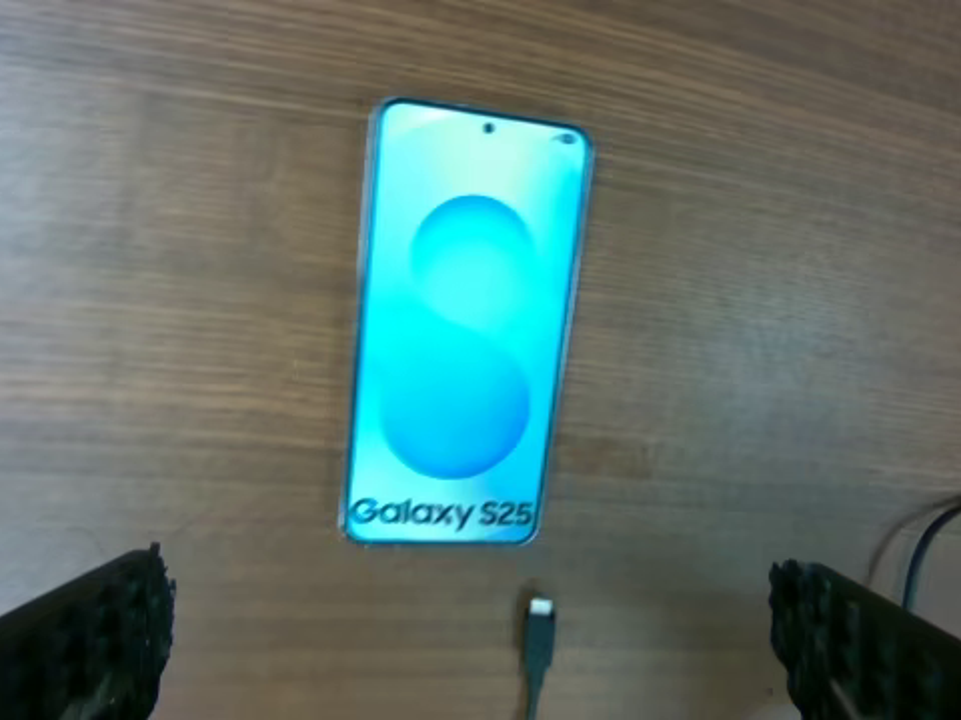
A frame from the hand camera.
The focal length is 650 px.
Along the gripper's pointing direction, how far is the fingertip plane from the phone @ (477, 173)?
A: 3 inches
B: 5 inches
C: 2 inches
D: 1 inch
B
